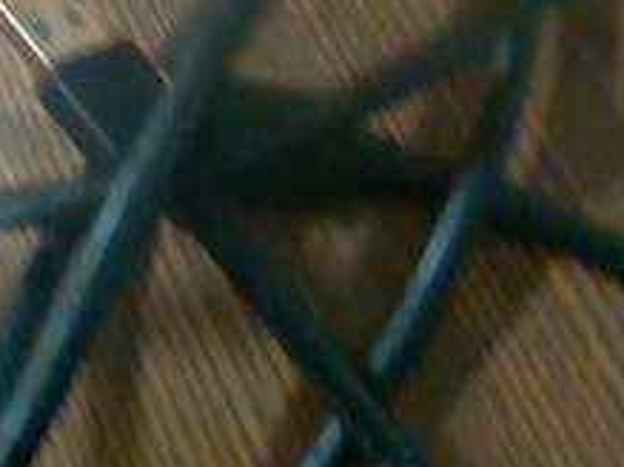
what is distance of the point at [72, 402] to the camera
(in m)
about 0.127 meters
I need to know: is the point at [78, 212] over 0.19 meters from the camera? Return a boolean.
false
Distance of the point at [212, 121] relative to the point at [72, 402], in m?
about 0.044 meters
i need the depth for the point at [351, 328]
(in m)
about 0.132 meters
